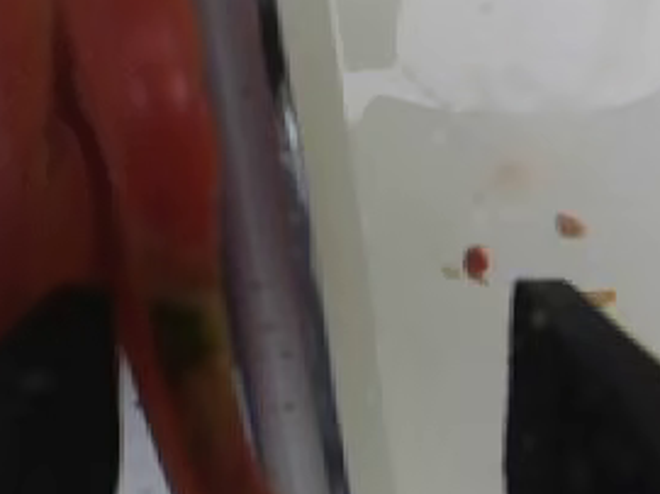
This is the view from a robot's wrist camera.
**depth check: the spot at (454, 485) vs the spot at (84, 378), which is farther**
the spot at (454, 485)

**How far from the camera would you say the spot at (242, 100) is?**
166mm

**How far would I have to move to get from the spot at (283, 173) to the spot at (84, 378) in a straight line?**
72mm

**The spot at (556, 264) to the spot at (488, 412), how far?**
28mm

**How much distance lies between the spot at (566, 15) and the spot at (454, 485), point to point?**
82mm

